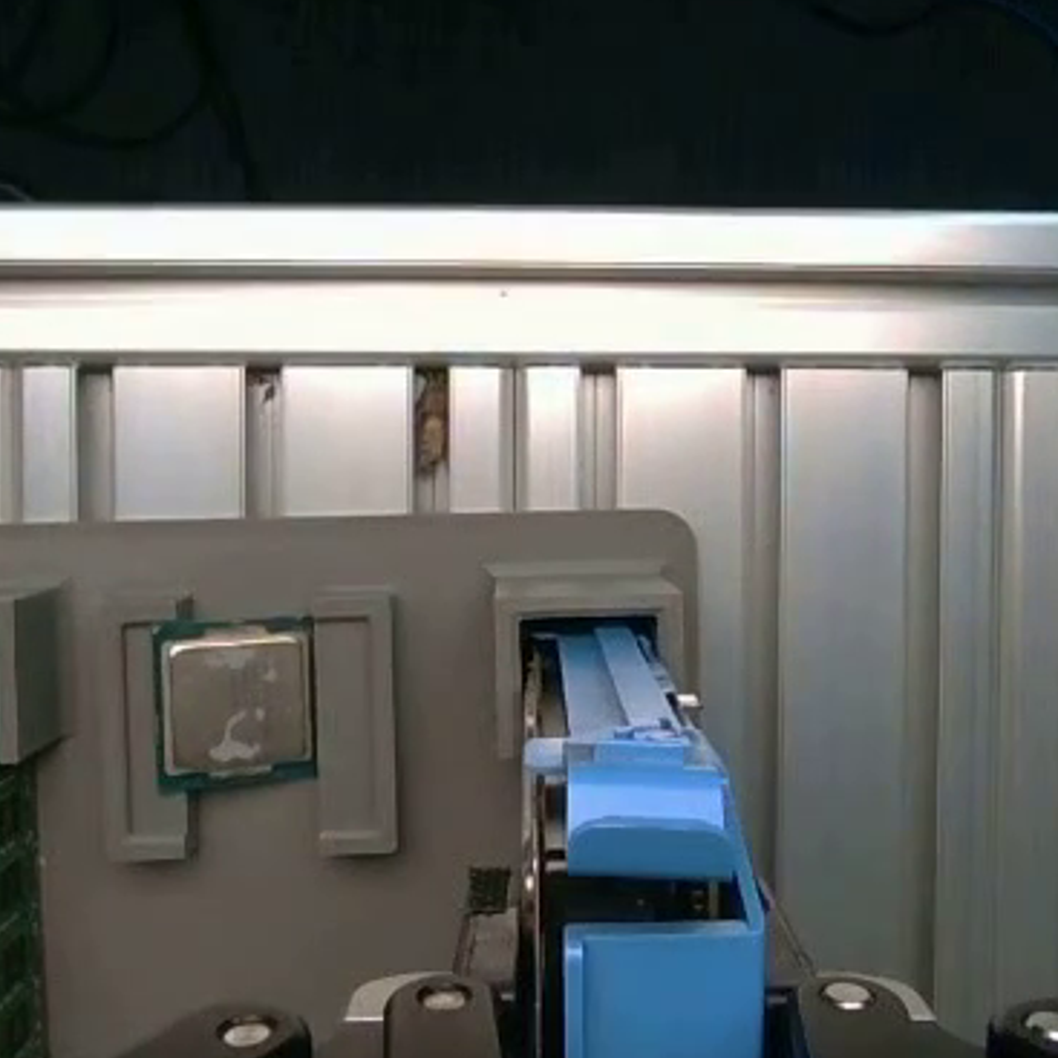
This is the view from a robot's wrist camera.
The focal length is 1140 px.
- Tell me the width of the processor chip at (232,678) in the real world.
A: 12 cm
B: 3 cm
C: 6 cm
- B
- If I'm looking through this camera, how far away is the processor chip at (232,678)?
A: 71 cm
B: 43 cm
C: 15 cm
D: 26 cm
- D
